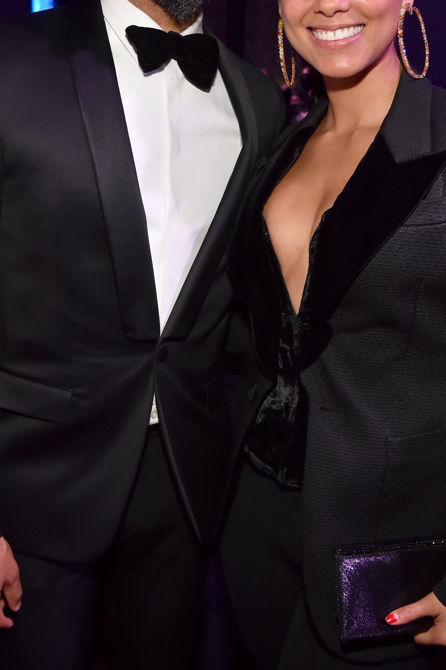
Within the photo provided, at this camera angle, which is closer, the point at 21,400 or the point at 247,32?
the point at 21,400

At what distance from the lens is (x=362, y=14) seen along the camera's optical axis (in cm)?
134

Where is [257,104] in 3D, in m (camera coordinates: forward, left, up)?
(1.68, -0.08, 0.52)

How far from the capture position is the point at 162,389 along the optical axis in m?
1.48

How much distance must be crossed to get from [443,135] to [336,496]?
0.65 metres

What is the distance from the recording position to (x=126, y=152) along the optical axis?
136cm

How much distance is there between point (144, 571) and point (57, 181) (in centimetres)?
87

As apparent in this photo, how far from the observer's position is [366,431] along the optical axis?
1.33 m

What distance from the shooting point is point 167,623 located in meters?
1.72

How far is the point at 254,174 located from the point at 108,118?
1.24 ft

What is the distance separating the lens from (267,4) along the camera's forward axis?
1081cm

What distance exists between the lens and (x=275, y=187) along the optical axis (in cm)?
156

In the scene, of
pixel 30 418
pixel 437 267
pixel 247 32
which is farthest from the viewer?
pixel 247 32

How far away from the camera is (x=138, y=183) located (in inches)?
54.3

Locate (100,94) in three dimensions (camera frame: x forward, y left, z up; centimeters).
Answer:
(136, 22, 44)

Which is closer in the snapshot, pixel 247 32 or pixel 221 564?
pixel 221 564

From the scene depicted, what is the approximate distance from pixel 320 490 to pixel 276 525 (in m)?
0.24

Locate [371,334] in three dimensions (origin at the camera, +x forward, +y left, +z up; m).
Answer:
(1.32, -0.26, 0.00)

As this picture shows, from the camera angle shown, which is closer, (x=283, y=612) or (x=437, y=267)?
(x=437, y=267)

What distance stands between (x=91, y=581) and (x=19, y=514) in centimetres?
25

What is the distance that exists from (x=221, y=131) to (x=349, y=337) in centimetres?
55

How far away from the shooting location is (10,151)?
51.1 inches

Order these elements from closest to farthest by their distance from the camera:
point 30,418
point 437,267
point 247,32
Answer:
point 437,267 < point 30,418 < point 247,32
